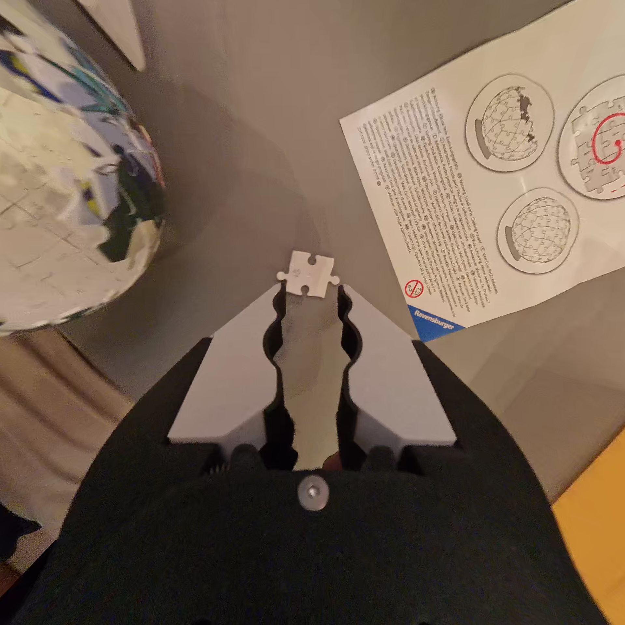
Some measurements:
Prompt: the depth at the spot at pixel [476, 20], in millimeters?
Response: 143 millimeters

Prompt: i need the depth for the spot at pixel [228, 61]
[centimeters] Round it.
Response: 15 centimeters

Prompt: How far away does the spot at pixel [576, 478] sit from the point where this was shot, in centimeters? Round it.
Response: 19 centimeters

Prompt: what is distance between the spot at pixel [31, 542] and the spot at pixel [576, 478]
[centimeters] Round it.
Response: 130 centimeters

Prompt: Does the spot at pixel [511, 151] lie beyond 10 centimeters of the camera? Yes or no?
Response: yes

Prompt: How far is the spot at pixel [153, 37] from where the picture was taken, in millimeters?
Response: 149 millimeters

